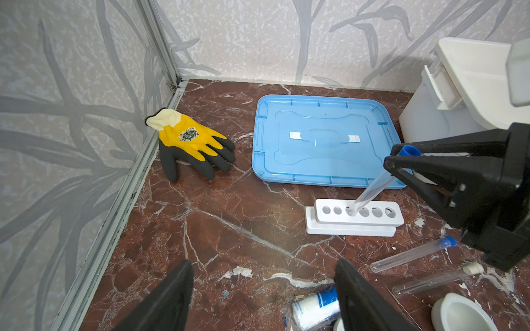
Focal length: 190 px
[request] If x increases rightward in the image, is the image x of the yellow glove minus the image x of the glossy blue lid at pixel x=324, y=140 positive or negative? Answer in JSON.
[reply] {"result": "negative"}
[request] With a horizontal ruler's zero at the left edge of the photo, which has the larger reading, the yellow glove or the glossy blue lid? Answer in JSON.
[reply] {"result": "the glossy blue lid"}
